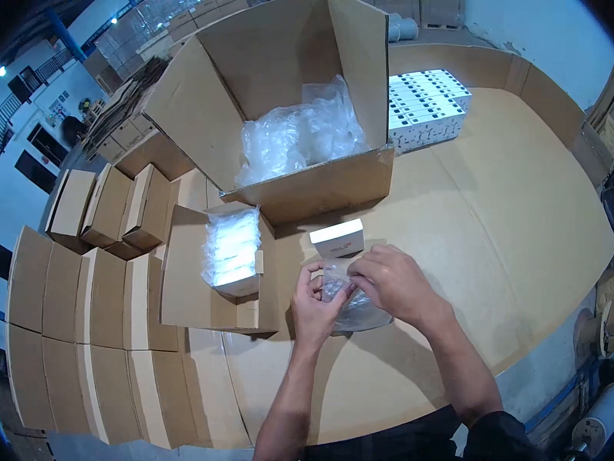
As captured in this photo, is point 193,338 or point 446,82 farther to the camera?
point 446,82

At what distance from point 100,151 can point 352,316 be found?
3.588 meters

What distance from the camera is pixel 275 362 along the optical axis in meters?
0.383

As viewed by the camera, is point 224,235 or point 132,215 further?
point 132,215

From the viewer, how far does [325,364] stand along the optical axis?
365 millimetres

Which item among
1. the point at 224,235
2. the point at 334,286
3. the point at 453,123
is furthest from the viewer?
the point at 453,123

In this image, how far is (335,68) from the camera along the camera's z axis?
1.533ft

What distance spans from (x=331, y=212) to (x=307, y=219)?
0.168 feet

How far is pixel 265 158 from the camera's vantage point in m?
0.492

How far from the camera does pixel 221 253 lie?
15.66 inches

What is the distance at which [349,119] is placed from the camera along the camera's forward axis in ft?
1.700

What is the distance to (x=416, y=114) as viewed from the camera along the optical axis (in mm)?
456

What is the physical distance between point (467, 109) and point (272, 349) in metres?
0.791

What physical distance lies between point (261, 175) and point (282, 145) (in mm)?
100

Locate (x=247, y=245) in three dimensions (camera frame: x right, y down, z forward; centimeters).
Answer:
(-10.1, 2.6, 39.4)

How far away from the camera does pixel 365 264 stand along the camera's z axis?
0.290 metres

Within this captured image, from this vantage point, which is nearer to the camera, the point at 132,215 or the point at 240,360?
the point at 240,360

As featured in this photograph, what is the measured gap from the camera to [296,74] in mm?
473

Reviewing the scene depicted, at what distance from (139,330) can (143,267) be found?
0.141m

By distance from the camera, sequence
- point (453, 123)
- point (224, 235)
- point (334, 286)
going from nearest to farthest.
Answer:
point (334, 286) < point (224, 235) < point (453, 123)

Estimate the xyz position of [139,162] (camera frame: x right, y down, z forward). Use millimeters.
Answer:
(-534, -223, 593)

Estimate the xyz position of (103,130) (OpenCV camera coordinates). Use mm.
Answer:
(-2602, -1325, 1964)

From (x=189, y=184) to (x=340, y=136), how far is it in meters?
0.435
